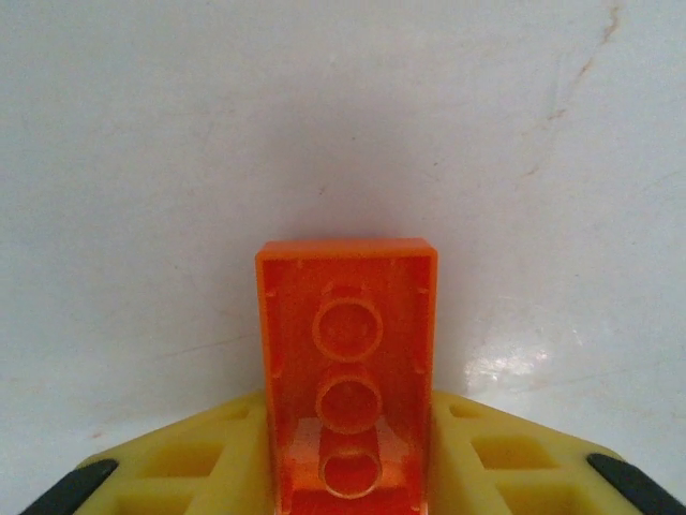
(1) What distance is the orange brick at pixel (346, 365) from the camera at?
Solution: 3.3 inches
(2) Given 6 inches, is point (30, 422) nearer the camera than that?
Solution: yes
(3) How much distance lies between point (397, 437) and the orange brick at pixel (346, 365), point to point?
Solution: 0.8 inches
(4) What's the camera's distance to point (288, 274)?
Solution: 3.2 inches
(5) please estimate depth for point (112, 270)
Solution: 3.5 inches
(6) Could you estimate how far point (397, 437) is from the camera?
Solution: 3.5 inches
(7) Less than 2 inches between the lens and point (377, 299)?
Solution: no
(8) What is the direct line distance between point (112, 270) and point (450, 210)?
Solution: 2.9 inches
